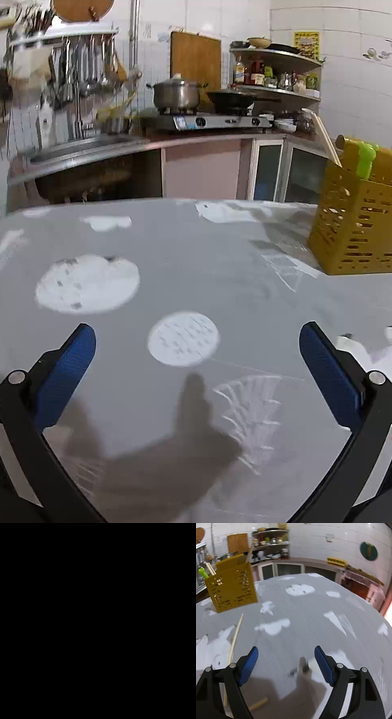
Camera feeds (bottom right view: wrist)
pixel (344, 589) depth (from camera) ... 36.6cm.
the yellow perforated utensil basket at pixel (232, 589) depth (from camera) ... 21.4cm.
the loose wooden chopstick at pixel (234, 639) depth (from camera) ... 16.4cm.
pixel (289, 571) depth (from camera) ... 129.7cm.
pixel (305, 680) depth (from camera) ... 11.7cm.
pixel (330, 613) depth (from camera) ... 23.1cm.
